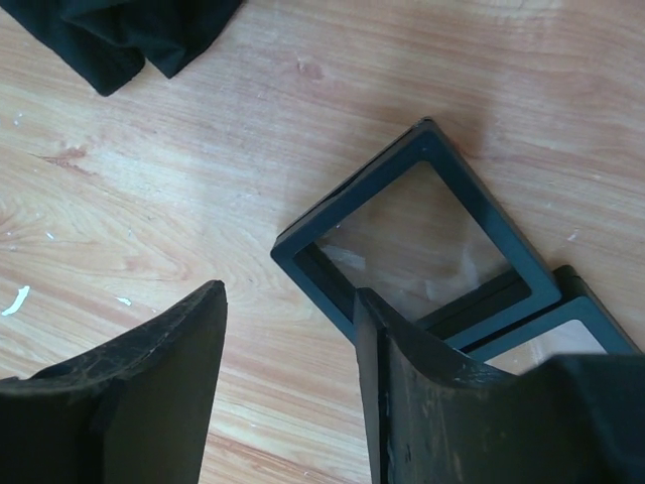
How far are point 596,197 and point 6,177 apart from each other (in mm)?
237

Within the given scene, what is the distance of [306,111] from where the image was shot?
0.486ft

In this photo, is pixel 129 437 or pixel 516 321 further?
pixel 516 321

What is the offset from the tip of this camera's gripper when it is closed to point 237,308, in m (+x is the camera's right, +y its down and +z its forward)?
(-0.026, 0.012, 0.043)

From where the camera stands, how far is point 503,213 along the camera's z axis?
13.8 centimetres

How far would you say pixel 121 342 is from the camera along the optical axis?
0.297ft

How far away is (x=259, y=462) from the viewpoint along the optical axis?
0.234m

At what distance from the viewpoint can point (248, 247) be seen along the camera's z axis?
17.7cm

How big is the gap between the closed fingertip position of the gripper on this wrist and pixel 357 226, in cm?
3.7

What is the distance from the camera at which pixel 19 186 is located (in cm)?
19.0

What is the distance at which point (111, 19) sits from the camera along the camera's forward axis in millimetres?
116

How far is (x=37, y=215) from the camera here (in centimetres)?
19.5

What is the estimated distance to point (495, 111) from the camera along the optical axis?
0.446 ft

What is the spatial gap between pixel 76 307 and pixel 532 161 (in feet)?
0.707

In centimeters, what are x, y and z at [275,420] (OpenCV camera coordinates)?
(-2.4, 9.0, 21.7)

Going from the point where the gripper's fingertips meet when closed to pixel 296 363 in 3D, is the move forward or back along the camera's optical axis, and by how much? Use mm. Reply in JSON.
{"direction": "forward", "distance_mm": 49}

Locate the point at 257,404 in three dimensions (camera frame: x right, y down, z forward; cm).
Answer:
(-3.3, 8.1, 21.5)

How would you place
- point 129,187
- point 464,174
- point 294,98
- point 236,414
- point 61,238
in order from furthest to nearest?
point 236,414, point 61,238, point 129,187, point 294,98, point 464,174

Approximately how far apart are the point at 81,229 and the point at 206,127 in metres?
0.084

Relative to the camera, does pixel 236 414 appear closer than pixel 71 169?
No

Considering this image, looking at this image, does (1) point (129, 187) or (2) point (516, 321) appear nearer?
(2) point (516, 321)

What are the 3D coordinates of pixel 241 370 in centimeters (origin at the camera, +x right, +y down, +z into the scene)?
(-3.9, 6.2, 20.8)

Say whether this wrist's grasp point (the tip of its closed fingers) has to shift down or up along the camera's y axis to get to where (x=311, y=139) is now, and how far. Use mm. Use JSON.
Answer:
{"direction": "up", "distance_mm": 53}

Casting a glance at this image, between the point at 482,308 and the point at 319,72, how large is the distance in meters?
0.098

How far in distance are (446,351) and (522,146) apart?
8.3 centimetres

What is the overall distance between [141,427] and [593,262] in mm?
147

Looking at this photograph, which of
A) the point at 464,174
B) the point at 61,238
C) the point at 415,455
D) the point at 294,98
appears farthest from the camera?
the point at 61,238
